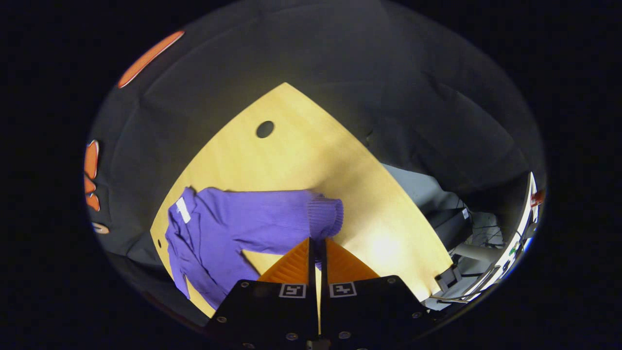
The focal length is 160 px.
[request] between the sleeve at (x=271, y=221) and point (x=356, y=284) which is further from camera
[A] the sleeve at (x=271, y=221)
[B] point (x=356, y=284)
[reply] A
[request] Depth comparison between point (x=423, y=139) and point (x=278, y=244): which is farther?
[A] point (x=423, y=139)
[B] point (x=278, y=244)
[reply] A
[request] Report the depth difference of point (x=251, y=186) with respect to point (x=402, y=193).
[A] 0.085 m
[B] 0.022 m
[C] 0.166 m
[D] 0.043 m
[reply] A
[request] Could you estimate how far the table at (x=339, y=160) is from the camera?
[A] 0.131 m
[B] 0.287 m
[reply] B
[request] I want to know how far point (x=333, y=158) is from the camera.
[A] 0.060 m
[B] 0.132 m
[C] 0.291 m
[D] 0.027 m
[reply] C
